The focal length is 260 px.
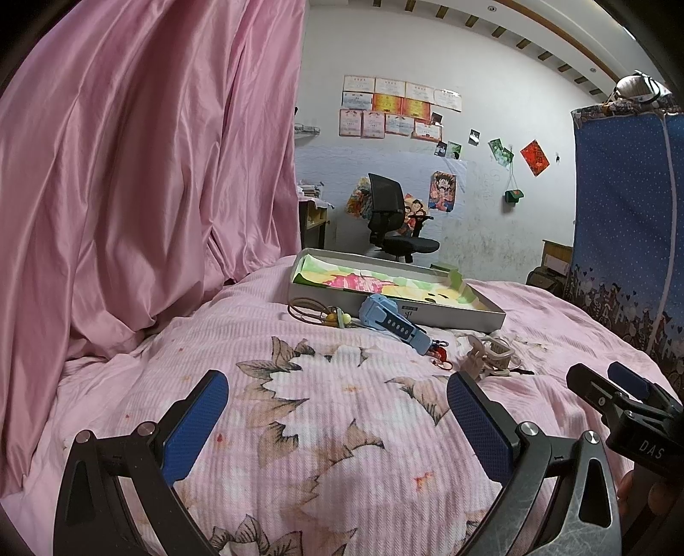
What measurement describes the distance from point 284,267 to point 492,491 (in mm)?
528

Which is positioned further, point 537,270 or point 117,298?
point 537,270

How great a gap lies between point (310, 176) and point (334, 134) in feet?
1.522

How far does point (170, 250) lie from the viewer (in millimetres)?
408

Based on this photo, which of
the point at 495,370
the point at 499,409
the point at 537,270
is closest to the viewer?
the point at 499,409

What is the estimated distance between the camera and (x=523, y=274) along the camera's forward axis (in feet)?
7.554

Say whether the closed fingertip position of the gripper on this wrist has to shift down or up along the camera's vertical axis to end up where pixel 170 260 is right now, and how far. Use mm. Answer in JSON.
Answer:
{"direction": "up", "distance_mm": 103}

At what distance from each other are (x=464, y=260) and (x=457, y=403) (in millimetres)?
2554

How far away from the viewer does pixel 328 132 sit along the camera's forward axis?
203.1 cm

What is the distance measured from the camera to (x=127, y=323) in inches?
14.43

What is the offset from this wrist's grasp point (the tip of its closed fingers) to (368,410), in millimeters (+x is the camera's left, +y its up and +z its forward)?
(-20, -37, 28)

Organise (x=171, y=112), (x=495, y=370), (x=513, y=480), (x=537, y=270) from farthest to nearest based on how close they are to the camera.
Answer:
1. (x=537, y=270)
2. (x=171, y=112)
3. (x=495, y=370)
4. (x=513, y=480)

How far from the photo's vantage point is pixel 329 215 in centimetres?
227.6

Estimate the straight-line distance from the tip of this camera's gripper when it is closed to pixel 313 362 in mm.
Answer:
79

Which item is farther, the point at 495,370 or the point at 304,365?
the point at 495,370

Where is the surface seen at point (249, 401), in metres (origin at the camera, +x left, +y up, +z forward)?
(0.061, -0.071, 0.165)

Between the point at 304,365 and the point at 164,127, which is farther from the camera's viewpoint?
the point at 164,127

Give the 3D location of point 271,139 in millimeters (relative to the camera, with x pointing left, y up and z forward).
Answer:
(324, 777, 1091)

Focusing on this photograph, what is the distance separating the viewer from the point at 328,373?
19.4 centimetres

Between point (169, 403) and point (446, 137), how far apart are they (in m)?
2.655

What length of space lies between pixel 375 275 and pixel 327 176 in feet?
6.277

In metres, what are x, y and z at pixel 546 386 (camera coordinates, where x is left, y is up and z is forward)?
(-0.202, -0.085, 0.184)

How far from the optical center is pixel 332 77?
183.7cm

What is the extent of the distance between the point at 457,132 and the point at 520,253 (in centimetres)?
137.9

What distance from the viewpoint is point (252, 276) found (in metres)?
0.483

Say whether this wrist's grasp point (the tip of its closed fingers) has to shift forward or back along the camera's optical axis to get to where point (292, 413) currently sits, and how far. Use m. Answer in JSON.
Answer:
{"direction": "forward", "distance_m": 0.027}

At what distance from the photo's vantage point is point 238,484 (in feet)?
0.378
